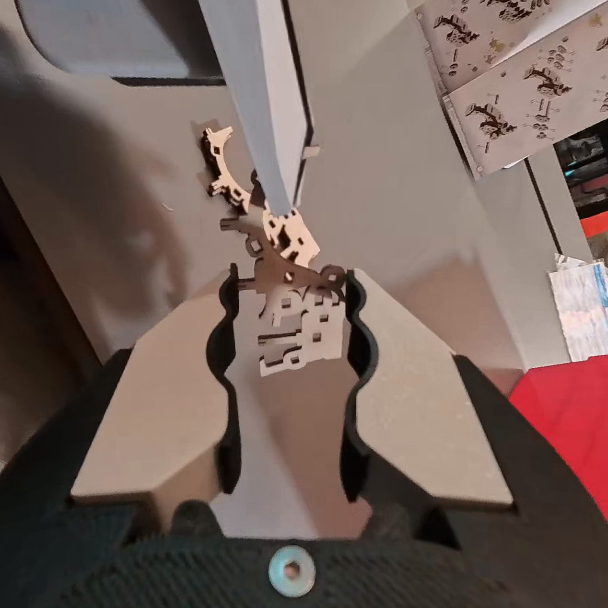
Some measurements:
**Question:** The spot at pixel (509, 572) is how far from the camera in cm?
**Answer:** 5.4 centimetres

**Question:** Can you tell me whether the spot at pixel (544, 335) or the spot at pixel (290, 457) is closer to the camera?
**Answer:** the spot at pixel (290, 457)

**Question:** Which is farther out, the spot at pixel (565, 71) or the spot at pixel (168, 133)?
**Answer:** the spot at pixel (565, 71)

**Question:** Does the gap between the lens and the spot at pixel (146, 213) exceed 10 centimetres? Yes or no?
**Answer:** yes

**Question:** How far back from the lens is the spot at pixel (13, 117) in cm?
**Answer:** 13.8 centimetres

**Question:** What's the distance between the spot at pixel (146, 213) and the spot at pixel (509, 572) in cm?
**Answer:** 16.5 centimetres

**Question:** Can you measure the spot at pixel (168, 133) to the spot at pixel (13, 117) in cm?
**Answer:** 6.0 centimetres

